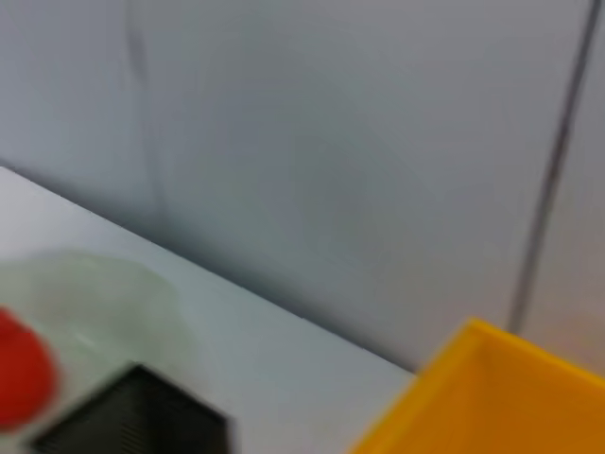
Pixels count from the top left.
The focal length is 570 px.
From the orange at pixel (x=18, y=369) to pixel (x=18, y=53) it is 453 mm.
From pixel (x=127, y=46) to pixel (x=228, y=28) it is 142 mm.
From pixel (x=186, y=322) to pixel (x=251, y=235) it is 104 mm.
